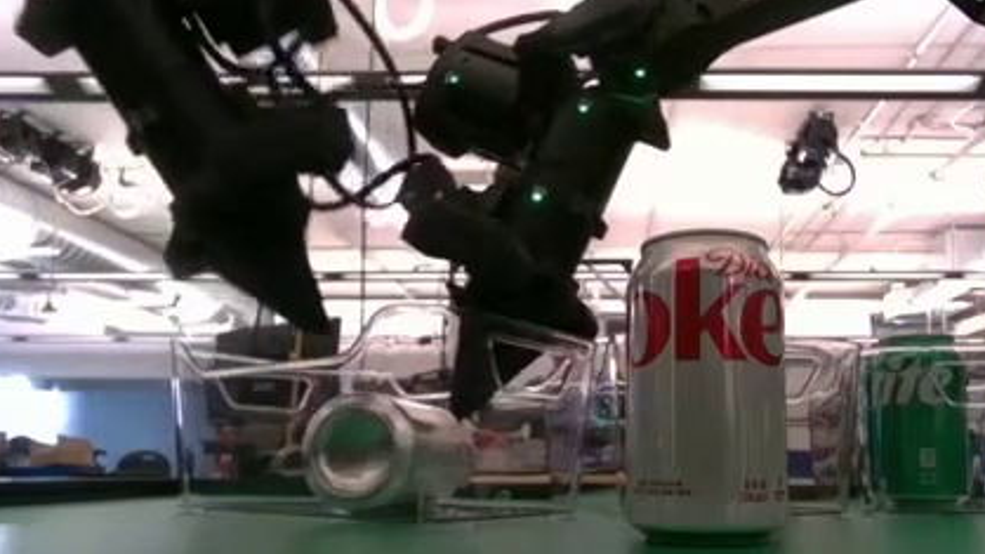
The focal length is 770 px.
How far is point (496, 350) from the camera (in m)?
0.444
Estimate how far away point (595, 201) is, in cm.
45.5
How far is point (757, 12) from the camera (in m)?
0.451
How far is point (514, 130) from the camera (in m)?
0.470
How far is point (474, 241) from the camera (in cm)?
37.5
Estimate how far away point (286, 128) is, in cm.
37.3
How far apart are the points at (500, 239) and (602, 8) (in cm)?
16.3
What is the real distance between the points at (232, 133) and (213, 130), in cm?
6.9
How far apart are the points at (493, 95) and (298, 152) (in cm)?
13.2
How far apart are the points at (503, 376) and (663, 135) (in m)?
0.173
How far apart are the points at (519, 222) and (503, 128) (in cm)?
6.4
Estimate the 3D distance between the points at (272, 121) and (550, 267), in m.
0.159
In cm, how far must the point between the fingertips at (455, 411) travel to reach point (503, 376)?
3.5
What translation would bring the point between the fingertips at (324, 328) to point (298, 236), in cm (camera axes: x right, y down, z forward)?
-0.8, -5.1, -2.1
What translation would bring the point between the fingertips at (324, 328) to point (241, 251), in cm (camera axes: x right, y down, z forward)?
-3.0, -4.0, -4.2
